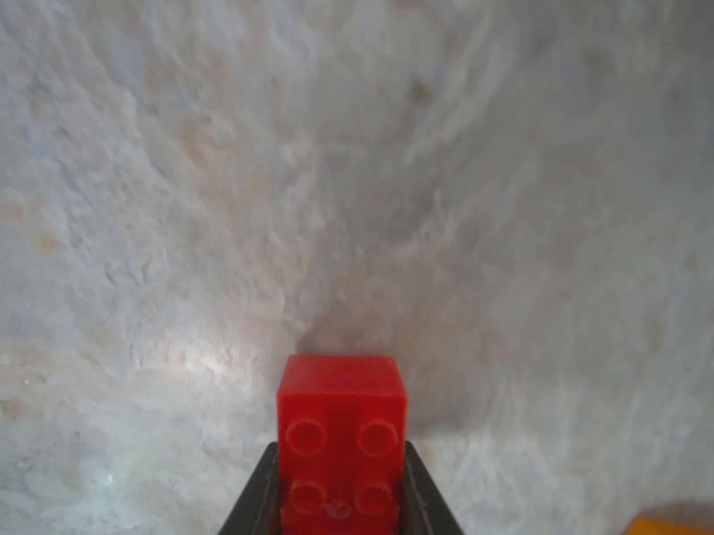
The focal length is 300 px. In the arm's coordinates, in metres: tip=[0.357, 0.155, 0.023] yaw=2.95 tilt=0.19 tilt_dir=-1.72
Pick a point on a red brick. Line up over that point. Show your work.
Red brick: pixel (341, 440)
Going straight down, the gripper lands at: (338, 454)
Offset right in the picture ~ 0.001 m
Offset up in the picture ~ 0.022 m
Picture right, in the arm's axes = (cos(yaw), sin(yaw)) = (cos(2.95), sin(2.95)) = (-0.982, 0.190)
Picture up, in the arm's axes = (-sin(yaw), cos(yaw)) = (-0.190, -0.982)
Move = offset right * picture right + offset up * picture up = 0.001 * (-0.982, 0.190) + 0.022 * (-0.190, -0.982) = (-0.005, -0.021) m
Target = tip + move = (0.357, 0.155) + (-0.005, -0.021) = (0.352, 0.134) m
Distance to move = sqrt((-0.005)**2 + (-0.021)**2) = 0.022 m
Lined up before the move (within 0.02 m)? 0.022 >= 0.02, so no
